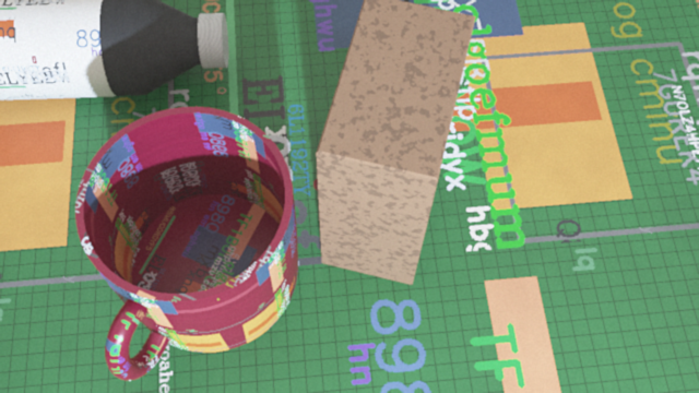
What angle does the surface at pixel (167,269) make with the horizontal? 0°.
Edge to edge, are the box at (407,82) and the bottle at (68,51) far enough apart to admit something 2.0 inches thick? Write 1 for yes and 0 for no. 1
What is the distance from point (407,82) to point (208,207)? 6.1 inches.
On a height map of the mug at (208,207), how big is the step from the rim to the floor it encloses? 3.2 inches.
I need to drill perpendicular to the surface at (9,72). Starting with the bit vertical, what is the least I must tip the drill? 65°.
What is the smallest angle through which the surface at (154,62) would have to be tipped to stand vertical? 22°.
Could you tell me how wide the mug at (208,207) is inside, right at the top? 3.4 inches.
